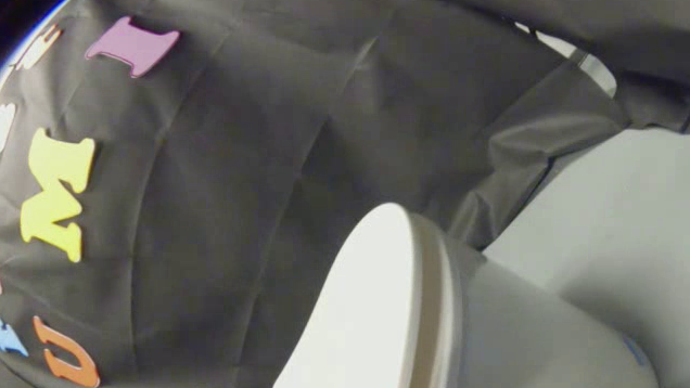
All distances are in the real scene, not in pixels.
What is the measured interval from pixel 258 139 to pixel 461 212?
632 millimetres

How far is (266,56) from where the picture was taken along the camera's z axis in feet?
2.726

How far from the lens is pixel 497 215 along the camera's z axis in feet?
3.130

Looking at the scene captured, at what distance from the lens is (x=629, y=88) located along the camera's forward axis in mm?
492

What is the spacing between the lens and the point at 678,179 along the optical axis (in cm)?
40.2

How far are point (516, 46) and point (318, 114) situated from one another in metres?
0.525

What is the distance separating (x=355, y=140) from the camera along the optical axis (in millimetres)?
927

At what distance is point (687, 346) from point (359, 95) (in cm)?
89.6

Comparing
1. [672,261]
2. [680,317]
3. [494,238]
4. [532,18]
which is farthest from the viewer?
[494,238]

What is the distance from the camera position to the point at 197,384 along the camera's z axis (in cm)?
103.0

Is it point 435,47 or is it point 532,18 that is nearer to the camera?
point 532,18

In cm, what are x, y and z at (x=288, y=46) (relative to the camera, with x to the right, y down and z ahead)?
(-17.7, -43.6, 80.7)

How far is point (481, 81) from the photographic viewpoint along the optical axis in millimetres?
791

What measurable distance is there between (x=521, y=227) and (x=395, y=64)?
1.948ft

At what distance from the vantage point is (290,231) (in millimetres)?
976

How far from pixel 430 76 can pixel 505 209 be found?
48.9 cm

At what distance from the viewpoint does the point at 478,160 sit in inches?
36.38

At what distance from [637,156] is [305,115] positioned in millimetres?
791

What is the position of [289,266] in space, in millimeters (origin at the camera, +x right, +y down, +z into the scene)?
(-169, 229, 998)

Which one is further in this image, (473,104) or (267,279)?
(267,279)

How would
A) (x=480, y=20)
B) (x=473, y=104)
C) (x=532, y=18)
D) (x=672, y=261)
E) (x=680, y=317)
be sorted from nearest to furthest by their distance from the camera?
1. (x=680, y=317)
2. (x=672, y=261)
3. (x=532, y=18)
4. (x=480, y=20)
5. (x=473, y=104)

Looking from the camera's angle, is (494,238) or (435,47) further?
(494,238)

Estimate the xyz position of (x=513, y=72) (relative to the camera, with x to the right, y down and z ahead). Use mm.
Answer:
(377, -374, 756)
